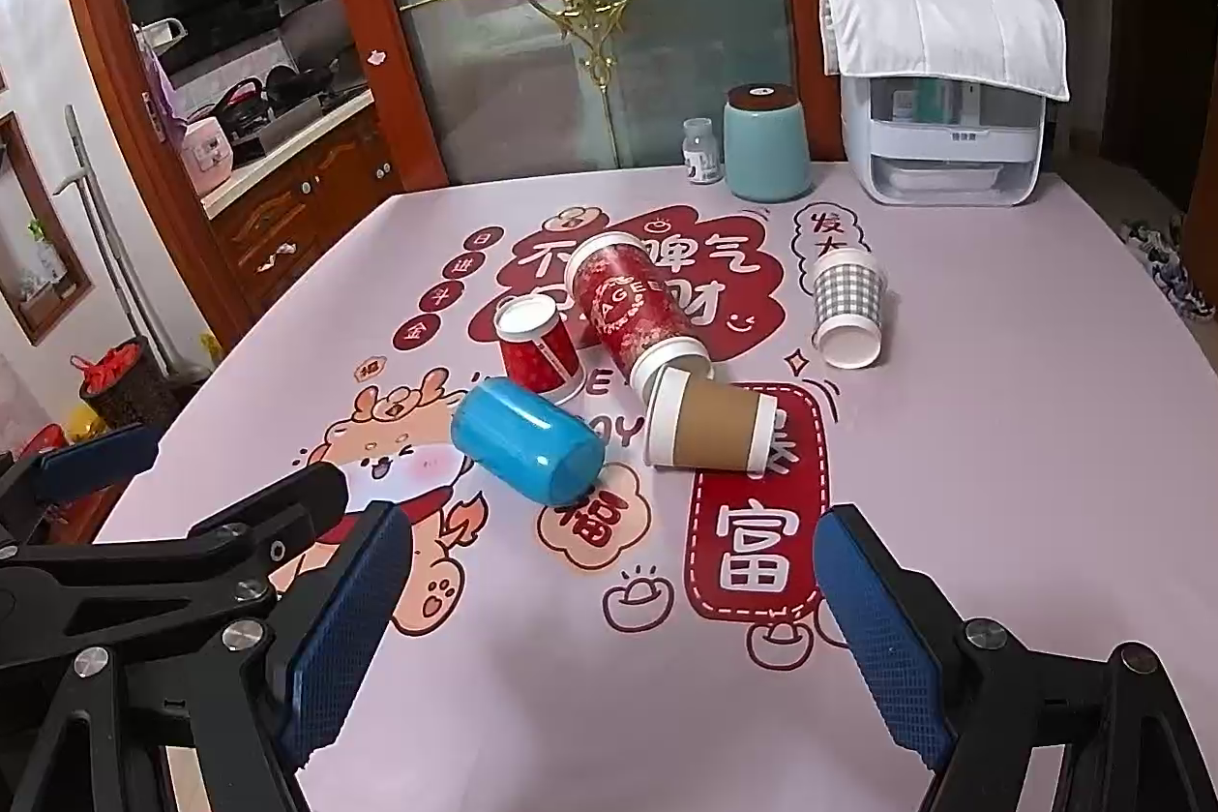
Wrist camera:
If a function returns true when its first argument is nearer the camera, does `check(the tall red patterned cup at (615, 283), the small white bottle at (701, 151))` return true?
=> Yes
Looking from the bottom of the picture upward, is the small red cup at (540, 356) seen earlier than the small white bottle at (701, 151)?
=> Yes
